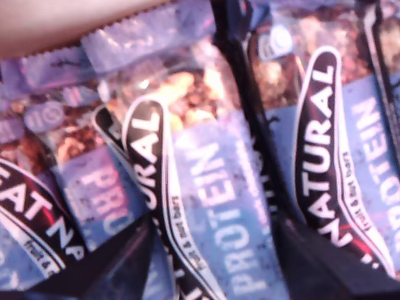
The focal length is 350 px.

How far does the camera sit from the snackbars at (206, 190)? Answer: 113mm
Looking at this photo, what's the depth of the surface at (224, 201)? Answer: 114mm
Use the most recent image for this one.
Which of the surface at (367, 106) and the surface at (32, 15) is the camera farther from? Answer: The surface at (367, 106)
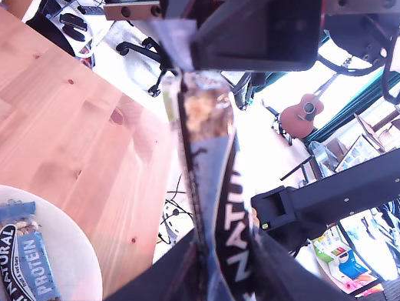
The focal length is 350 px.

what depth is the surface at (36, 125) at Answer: 482mm
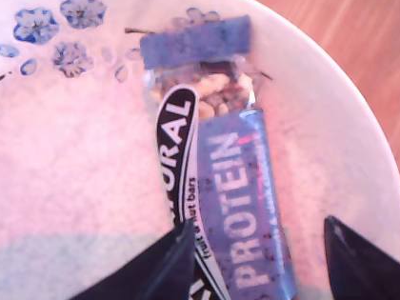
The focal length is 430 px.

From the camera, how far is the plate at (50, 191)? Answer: 172mm
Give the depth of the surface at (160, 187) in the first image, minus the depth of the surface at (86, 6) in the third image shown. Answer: -46mm
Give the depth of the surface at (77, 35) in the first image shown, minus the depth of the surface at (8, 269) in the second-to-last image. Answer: -198mm
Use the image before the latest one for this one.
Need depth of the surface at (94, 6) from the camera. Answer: 1525mm
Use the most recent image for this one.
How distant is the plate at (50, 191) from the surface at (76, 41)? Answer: 58mm
